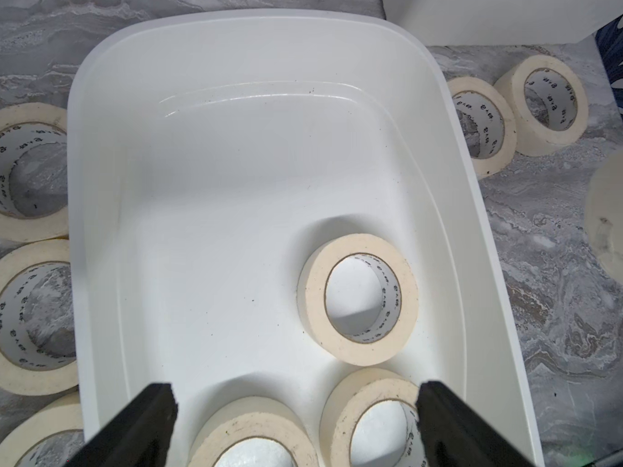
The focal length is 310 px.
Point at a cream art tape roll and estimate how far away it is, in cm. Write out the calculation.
Position in the image: (21, 128)
Endpoints: (8, 107), (10, 239)
Apparent size = sqrt((10 - 8)**2 + (239 - 107)**2) = 132 px
Physical size ~ 10.7 cm
Depth = focal length * physical size / apparent size = 310 * 10.7 / 132 = 25.1 cm
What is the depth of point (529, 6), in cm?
35.0
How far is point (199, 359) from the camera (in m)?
0.290
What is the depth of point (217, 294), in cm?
30.2
